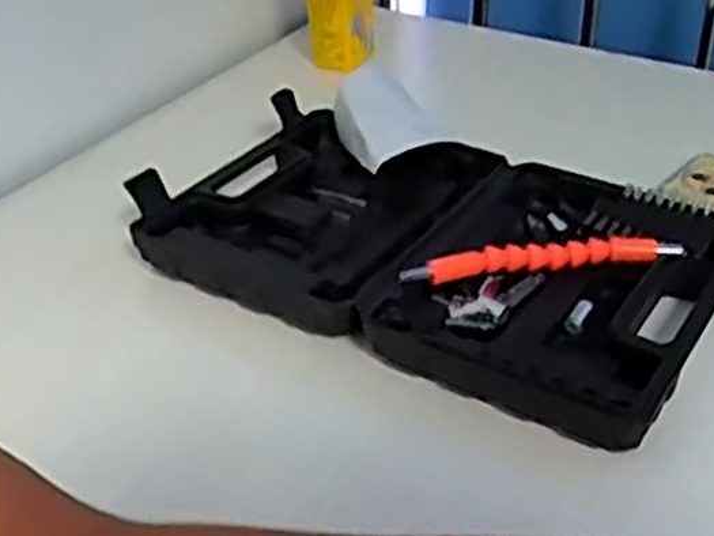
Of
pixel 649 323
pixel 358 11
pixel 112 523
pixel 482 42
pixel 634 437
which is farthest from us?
pixel 482 42

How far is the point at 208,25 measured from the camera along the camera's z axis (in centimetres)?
114.5

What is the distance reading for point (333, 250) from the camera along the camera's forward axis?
62.7cm

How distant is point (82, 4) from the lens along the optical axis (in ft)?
3.929

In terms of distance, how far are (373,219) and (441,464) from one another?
0.186 metres

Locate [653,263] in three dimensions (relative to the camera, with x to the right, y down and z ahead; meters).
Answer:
(0.180, -0.003, 0.590)

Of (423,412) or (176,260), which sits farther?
(176,260)

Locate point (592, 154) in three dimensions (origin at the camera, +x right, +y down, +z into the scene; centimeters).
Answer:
(26.4, -12.7, 109.1)

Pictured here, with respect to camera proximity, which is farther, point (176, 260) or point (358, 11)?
point (358, 11)

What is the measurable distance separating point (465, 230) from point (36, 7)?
782 mm

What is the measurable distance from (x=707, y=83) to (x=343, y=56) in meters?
0.333

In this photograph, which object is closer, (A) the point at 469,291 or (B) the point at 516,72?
(A) the point at 469,291

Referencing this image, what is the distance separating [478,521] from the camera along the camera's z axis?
0.540 m

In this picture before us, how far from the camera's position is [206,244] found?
61.5 cm

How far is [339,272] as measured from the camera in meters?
0.592

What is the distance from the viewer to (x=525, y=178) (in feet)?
2.228

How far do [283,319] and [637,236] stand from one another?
221 millimetres

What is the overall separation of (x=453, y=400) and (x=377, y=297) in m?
0.073

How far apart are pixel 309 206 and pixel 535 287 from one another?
0.166m

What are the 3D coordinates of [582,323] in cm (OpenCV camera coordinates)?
(13.0, 3.2, 56.0)

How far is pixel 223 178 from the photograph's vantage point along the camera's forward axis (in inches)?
29.61

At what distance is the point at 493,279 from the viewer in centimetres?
58.3

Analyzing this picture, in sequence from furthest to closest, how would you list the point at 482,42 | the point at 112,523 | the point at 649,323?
the point at 482,42 > the point at 649,323 > the point at 112,523
